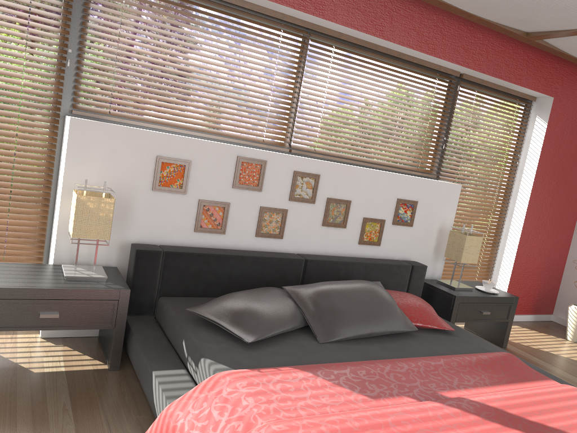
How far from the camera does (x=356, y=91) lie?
12.1 ft

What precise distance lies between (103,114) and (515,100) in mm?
3511

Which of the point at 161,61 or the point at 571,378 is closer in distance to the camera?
the point at 161,61

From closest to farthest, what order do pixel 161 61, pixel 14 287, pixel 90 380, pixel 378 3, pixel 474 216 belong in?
pixel 14 287, pixel 90 380, pixel 161 61, pixel 378 3, pixel 474 216

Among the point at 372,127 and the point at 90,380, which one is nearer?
the point at 90,380

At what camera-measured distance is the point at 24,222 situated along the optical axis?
9.30 ft

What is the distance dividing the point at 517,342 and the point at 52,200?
370 cm

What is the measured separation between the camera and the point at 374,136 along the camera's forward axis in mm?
3923

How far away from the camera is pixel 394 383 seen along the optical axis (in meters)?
2.13

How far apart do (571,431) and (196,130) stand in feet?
8.20

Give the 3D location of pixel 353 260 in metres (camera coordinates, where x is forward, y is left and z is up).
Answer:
(3.42, -0.44, -0.30)

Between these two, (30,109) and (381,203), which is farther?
(381,203)

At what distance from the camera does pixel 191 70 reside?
3091 mm

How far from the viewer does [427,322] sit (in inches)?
118

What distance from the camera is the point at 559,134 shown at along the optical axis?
4597 millimetres

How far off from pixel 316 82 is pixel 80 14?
5.20ft

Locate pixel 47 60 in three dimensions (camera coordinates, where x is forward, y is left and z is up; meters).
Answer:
(2.73, 1.32, 0.86)

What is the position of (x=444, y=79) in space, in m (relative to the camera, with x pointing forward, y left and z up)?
(4.12, -1.29, 1.13)

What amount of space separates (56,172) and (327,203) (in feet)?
5.57

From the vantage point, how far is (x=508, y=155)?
4583mm

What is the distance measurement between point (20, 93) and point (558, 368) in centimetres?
404

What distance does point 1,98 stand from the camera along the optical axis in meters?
2.67

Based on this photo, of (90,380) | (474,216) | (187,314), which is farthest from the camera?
(474,216)
